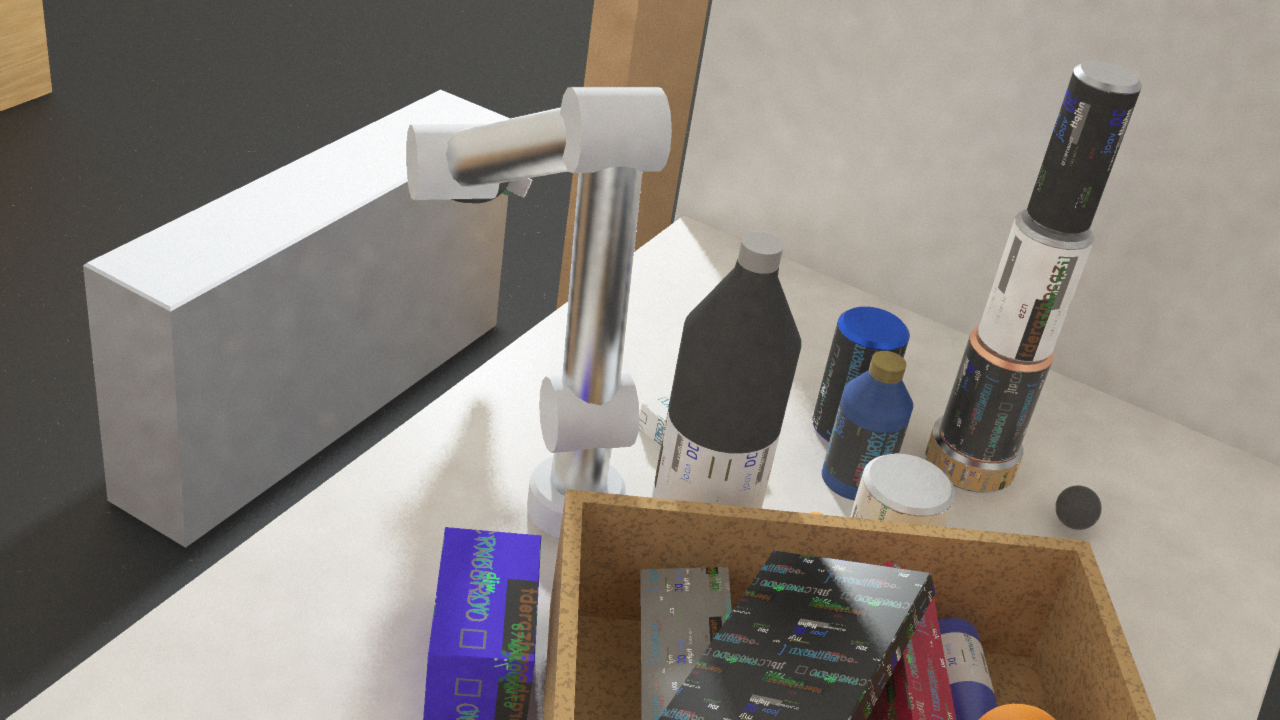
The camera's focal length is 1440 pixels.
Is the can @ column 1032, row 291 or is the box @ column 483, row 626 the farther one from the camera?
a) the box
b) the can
b)
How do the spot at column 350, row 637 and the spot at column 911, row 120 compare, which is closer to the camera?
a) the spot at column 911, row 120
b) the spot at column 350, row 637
b)
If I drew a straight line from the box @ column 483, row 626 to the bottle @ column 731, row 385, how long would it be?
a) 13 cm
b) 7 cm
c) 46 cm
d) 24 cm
d)
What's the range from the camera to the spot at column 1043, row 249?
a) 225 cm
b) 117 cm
b)
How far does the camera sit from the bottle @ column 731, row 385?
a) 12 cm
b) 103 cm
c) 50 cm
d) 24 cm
b)
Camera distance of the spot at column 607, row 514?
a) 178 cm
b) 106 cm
b)
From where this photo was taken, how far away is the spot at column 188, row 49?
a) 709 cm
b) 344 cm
b)
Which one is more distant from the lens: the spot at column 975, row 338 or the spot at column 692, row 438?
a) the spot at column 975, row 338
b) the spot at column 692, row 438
a)
